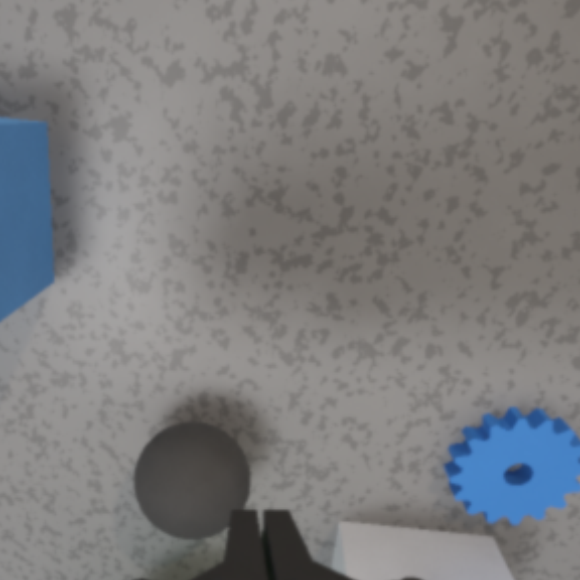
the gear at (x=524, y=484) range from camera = 18.9 cm
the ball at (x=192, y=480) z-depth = 15.6 cm
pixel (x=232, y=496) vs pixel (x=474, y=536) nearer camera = pixel (x=232, y=496)
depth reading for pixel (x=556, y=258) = 17.6 cm
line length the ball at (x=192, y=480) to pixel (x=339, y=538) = 7.3 cm
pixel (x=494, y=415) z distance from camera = 19.0 cm
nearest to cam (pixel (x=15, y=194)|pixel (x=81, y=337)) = pixel (x=15, y=194)
